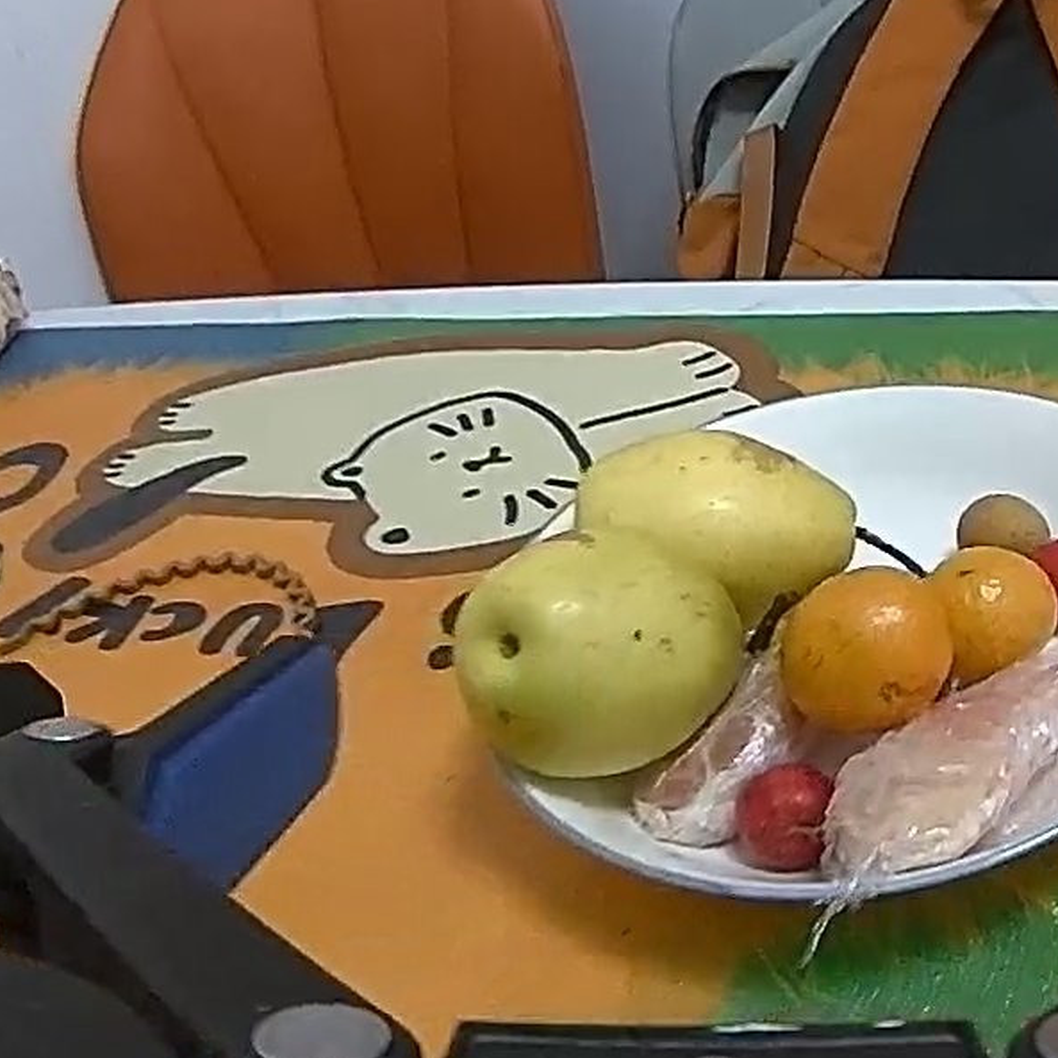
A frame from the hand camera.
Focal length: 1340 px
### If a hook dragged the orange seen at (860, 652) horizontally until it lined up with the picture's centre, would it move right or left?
left

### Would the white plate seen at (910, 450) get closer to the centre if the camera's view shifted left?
no

